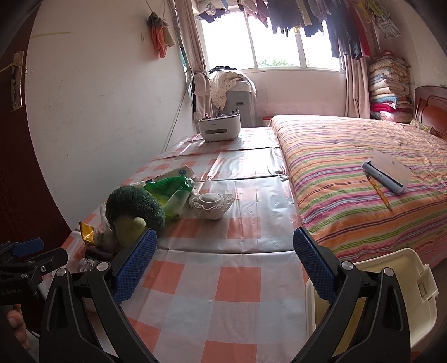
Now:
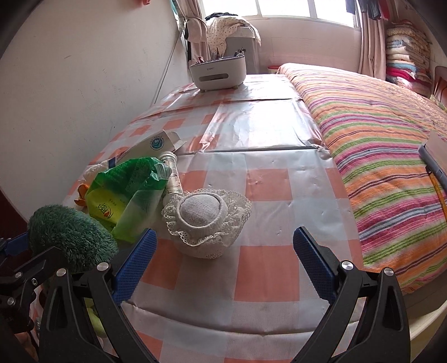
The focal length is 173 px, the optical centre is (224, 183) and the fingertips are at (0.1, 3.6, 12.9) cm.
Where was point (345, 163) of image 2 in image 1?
[300, 183]
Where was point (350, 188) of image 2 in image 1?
[301, 196]
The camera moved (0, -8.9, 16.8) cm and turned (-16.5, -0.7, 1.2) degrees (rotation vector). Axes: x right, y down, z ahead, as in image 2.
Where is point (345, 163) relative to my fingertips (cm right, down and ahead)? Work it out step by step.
Same point in image 1: (300, 183)
Lens distortion: too large to triangulate
Depth ≈ 24.0 cm
Right of the camera ≈ 20.7 cm
Down from the camera ≈ -3.4 cm
Offset = (right, down, depth) - fingertips = (20.7, -3.4, 24.0) - (0.1, 3.6, 12.9) = (20.6, -7.0, 11.1) cm
If I closed now, would that point be between the fingertips? no
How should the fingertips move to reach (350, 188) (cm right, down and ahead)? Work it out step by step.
Same point in image 1: (301, 196)
Lens distortion: too large to triangulate
Depth ≈ 21.2 cm
Right of the camera ≈ 19.4 cm
Down from the camera ≈ 0.7 cm
Offset = (right, down, depth) - fingertips = (19.4, 0.7, 21.2) - (0.1, 3.6, 12.9) = (19.3, -2.9, 8.3) cm
If I closed now, would that point be between the fingertips? no
